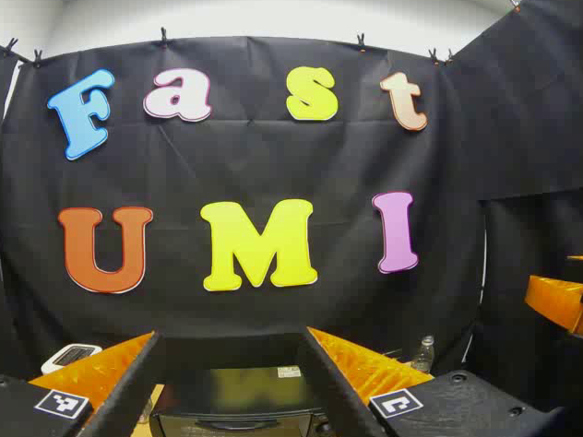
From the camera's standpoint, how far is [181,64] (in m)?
0.773

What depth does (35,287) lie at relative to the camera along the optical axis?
60.1 centimetres

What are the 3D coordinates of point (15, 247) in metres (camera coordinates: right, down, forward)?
(-0.800, 0.113, 0.577)

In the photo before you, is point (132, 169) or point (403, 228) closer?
point (132, 169)

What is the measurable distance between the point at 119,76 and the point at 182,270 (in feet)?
2.371

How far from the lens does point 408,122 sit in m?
0.938

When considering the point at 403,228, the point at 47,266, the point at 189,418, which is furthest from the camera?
the point at 403,228

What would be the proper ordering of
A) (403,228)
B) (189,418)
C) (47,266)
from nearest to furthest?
(189,418) < (47,266) < (403,228)

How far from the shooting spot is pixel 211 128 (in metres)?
0.779

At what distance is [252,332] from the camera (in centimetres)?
75.3

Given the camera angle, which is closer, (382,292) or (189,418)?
(189,418)

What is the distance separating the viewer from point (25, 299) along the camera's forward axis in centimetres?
58.7

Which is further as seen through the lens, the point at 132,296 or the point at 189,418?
the point at 132,296

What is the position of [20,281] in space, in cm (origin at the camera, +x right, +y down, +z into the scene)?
(-79.3, 23.6, 58.3)

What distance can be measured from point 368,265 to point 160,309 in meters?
0.602

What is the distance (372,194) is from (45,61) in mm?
1265

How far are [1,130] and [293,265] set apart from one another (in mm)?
1045

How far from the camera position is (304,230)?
2.668 ft

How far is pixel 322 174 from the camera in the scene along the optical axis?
2.797 ft

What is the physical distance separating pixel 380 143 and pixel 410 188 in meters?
0.188

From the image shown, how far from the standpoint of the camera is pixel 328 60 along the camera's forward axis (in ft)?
2.923

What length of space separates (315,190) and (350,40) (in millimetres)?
764

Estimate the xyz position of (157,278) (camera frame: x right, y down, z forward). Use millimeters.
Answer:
(-349, 187, 708)
